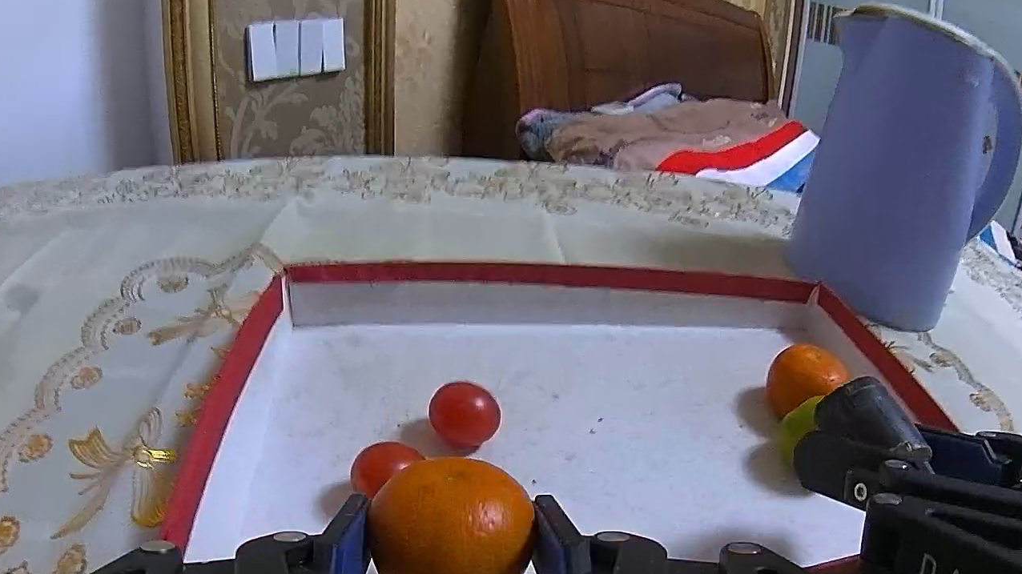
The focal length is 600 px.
the depth at the orange in meters?
=> 0.126
the depth at the tomato in meters?
=> 0.236
Width across the tomato, please. Answer in meters.
=> 0.028
Between the tomato at (465, 415) and the orange at (453, 533), how far is it in meters?
=> 0.111
